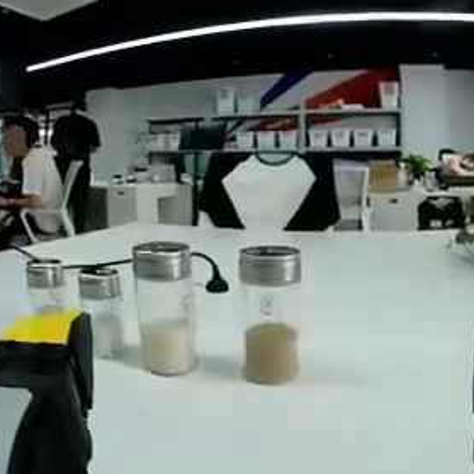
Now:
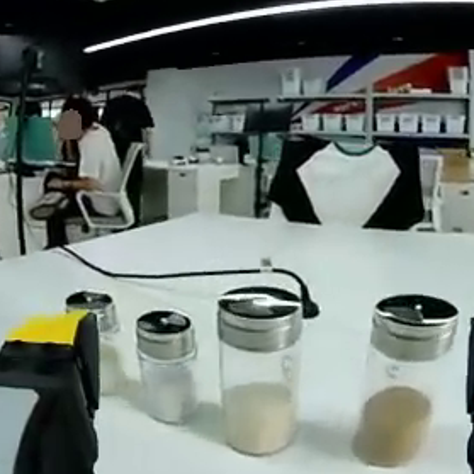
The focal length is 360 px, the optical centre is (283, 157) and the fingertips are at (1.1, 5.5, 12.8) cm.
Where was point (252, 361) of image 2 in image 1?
[159, 295]
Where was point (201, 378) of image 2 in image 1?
[126, 323]
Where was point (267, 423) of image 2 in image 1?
[173, 346]
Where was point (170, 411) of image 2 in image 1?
[104, 347]
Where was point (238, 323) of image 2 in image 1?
[145, 258]
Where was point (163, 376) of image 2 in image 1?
[99, 317]
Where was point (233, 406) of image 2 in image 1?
[148, 337]
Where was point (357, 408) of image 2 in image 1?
[243, 342]
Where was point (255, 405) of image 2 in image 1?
[164, 333]
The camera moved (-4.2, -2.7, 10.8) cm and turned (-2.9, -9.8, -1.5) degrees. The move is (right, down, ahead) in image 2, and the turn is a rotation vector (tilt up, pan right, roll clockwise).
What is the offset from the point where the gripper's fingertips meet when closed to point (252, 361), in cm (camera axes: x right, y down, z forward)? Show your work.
Same point in image 1: (159, 295)
Lens distortion: too large to triangulate
Depth by eye ~ 19.0 cm
Right of the camera ~ -1.8 cm
Down from the camera ~ 12.2 cm
Offset = (right, down, depth) - fingertips = (-1.8, 12.2, 19.0) - (1.1, 5.5, 12.8) = (-2.9, 6.7, 6.2) cm
If I closed now, would that point be between the fingertips? no
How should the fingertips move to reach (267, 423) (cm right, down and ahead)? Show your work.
Same point in image 1: (173, 346)
Lens distortion: too large to triangulate
Depth by eye ~ 19.1 cm
Right of the camera ~ -1.0 cm
Down from the camera ~ 17.7 cm
Offset = (right, down, depth) - fingertips = (-1.0, 17.7, 19.1) - (1.1, 5.5, 12.8) = (-2.1, 12.2, 6.3) cm
If I closed now, would that point be between the fingertips? no
